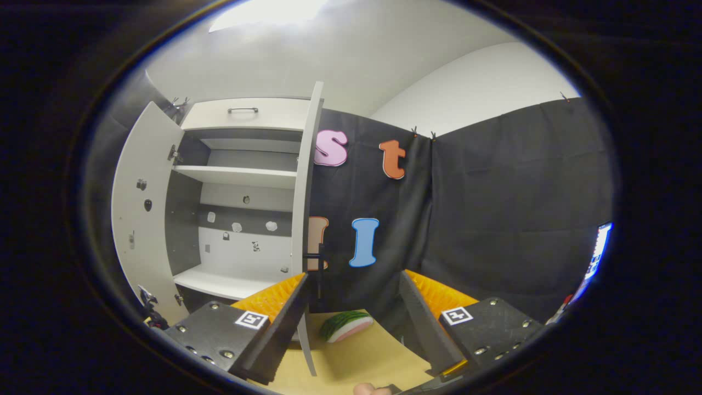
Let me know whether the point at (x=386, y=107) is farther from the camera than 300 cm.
No.
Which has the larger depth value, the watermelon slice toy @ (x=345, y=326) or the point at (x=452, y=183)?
The point at (x=452, y=183).
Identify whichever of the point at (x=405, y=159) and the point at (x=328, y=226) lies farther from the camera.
The point at (x=405, y=159).
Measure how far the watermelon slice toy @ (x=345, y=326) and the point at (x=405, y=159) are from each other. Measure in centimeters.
Around 110.7 cm.
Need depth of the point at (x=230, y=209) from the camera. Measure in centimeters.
Around 64.4 cm.
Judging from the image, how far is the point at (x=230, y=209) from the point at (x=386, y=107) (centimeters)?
Around 223.4 cm.
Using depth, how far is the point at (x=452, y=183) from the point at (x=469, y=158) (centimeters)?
Around 20.3 cm.
